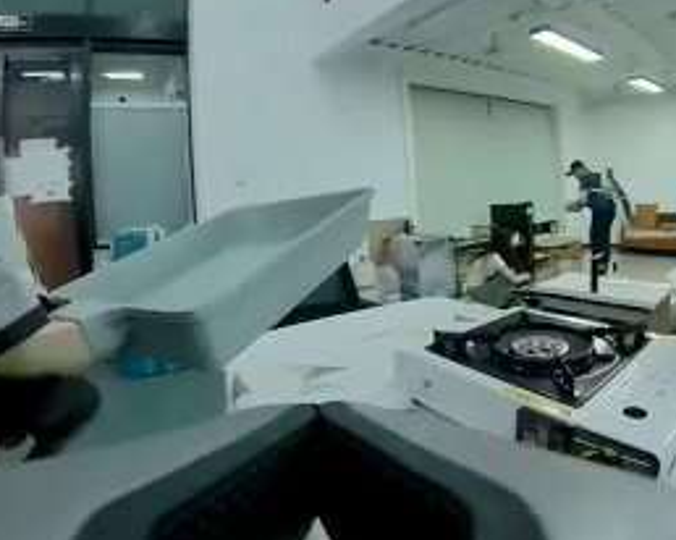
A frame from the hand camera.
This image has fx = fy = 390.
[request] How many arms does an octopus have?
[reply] Eight arms
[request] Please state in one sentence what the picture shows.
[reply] The picture shows a person's arm holding a tilted grey tray beside a white table with a portable stove, with other people in the room behind.
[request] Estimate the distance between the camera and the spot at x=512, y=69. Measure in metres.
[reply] Roughly 4.77 m from the viewpoint.
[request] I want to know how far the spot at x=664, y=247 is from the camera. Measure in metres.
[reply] Roughly 5.01 m from the viewpoint.
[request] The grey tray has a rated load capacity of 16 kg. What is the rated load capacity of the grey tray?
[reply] 16 kg
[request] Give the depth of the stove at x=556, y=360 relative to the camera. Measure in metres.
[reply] 0.41 m from the camera.
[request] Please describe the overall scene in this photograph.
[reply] The photograph shows a bright indoor room with white walls and ceiling lights, viewed from a camera mounted on a gripper. A portable stove rests on a white table in the foreground, while a person at the left holds a large grey tray at a tilt. In the background, other people are present among desks and tables, including one standing in dark clothing and a cap.
